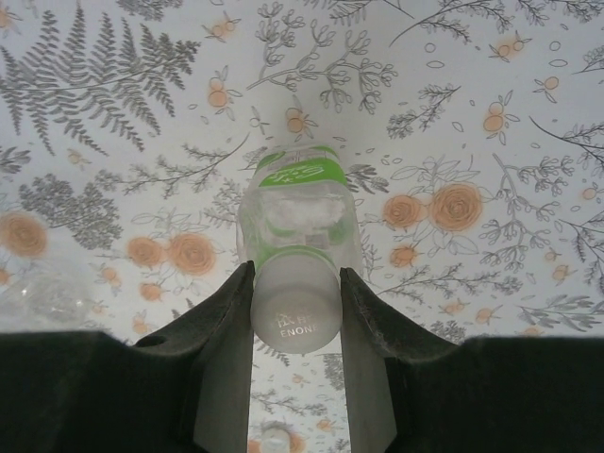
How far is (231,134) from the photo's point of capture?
0.893ft

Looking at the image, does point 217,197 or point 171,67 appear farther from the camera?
point 217,197

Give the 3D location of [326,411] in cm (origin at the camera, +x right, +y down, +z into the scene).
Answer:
(2.2, 18.9, 37.3)

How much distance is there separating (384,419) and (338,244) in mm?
106

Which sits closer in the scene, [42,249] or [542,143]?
[542,143]

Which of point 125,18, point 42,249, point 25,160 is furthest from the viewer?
point 42,249

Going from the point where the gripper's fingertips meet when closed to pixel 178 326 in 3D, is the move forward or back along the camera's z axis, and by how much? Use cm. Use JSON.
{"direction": "back", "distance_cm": 6.4}

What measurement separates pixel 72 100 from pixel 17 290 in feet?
0.62

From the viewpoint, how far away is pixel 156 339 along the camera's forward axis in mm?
76

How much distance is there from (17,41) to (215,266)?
21.3 centimetres

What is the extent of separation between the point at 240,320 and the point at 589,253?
0.31 meters

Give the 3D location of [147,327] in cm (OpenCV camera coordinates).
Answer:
(-14.6, 9.5, 34.5)

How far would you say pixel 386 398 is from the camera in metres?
0.06

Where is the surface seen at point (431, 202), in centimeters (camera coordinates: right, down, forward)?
(9.8, -1.7, 28.3)

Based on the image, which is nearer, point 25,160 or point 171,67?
point 171,67

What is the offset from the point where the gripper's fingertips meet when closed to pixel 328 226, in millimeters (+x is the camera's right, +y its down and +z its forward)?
(13, -19, 17)

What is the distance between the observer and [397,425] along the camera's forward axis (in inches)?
2.49

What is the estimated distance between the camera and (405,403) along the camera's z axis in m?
0.06

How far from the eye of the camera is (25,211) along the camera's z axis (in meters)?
0.31

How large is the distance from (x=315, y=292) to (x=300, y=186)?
2.42 inches

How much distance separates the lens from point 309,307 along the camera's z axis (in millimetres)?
127

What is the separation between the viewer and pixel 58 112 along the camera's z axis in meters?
0.27

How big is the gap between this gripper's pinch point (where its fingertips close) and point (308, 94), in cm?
15.5

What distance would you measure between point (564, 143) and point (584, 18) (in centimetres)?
7.8

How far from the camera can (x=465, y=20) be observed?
236 millimetres

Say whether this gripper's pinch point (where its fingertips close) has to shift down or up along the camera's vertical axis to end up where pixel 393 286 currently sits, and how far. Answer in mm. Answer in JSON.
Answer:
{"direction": "down", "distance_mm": 33}

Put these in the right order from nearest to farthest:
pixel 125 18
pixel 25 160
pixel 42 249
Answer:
pixel 125 18 → pixel 25 160 → pixel 42 249
